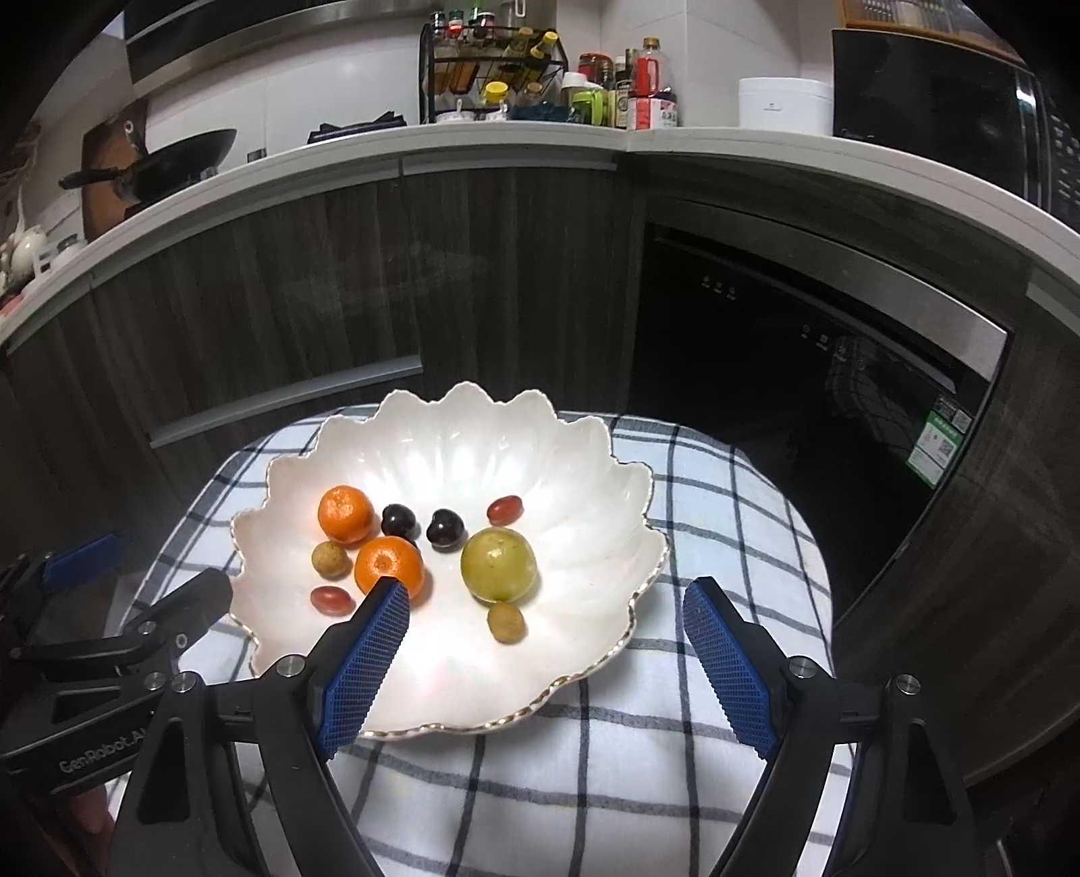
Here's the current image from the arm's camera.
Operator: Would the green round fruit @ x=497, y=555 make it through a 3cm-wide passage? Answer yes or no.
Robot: no
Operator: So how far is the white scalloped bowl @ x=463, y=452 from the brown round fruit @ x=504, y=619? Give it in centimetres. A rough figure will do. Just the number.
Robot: 16
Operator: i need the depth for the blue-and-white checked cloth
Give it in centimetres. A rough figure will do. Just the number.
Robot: 18
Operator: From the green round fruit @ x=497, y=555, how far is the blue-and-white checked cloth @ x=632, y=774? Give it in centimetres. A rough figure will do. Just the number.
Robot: 15
